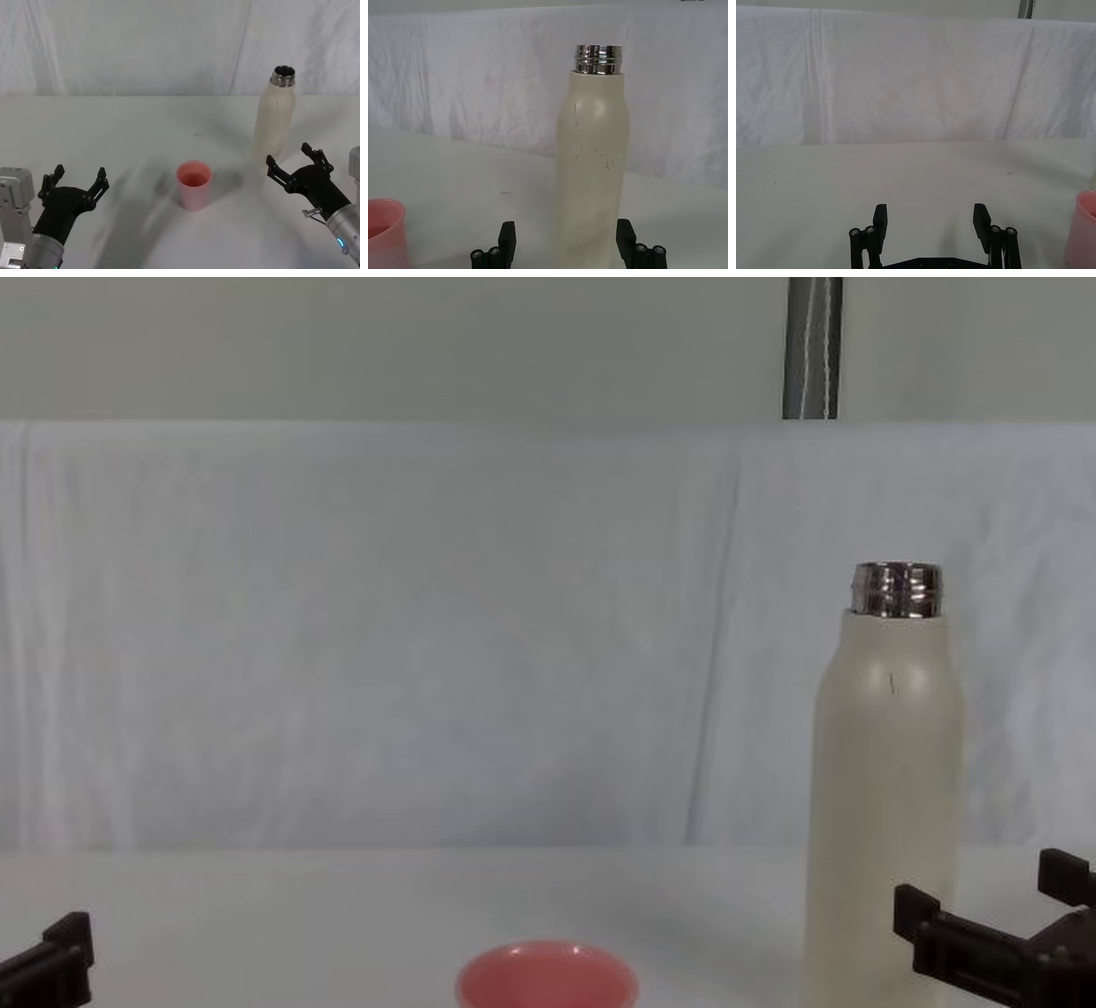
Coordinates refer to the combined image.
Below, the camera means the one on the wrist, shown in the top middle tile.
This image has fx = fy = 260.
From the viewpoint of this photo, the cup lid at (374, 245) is 19.4 cm away.
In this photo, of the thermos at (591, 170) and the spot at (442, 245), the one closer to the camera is the thermos at (591, 170).
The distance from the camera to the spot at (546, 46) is 54.7 cm.
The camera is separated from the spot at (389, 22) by 69.6 cm.
